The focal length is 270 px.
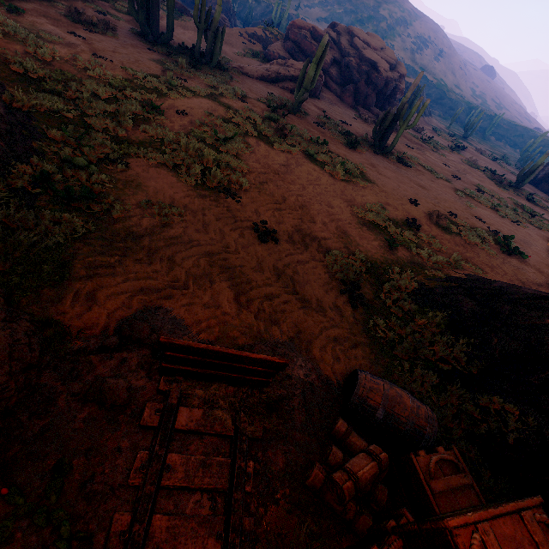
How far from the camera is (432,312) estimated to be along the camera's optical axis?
217 inches

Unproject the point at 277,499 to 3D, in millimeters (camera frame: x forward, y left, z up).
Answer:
(2588, -28, -2123)

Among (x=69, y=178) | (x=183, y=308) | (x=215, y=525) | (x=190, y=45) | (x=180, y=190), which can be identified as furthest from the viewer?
(x=190, y=45)

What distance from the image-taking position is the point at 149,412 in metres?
2.60

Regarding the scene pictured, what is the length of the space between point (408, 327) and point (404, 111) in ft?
45.7

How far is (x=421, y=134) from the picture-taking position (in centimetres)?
2738

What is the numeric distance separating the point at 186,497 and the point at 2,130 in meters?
6.47

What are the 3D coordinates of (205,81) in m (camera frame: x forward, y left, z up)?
(12.99, 3.27, 9.16)

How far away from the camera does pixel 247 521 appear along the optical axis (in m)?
2.30

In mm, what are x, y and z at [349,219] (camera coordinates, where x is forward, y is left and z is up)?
(8242, -2254, 1661)

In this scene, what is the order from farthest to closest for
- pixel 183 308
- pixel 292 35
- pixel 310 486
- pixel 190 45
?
pixel 292 35
pixel 190 45
pixel 183 308
pixel 310 486

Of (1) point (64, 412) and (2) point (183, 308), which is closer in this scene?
(1) point (64, 412)

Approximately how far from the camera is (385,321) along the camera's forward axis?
5.41 metres

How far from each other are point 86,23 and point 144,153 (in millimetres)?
12294

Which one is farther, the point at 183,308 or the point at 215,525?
the point at 183,308

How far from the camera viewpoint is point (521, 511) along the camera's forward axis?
80.8 inches

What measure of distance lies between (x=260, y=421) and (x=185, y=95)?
38.8ft

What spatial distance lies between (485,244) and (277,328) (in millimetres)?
10431

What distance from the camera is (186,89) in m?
11.2

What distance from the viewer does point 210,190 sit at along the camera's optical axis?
6.71 meters

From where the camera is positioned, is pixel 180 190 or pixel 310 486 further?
pixel 180 190

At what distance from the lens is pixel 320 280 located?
568 centimetres

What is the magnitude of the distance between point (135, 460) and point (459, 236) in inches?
471
